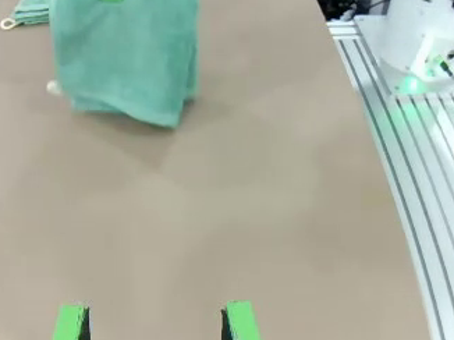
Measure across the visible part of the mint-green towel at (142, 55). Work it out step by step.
Actual size: about 16.7 cm
Endpoints: (55, 55), (197, 55)
Size in pixels = 197 - 55 = 142 px
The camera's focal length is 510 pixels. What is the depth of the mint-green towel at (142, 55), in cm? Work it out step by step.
Depth = focal length * actual size / size in pixels = 510 * 16.7 / 142 = 60.0 cm
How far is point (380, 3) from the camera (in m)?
1.841
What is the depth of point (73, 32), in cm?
55.3
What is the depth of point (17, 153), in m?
0.649
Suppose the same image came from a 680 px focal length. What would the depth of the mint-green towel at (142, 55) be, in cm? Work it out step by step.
Depth = focal length * actual size / size in pixels = 680 * 16.7 / 142 = 80.0 cm
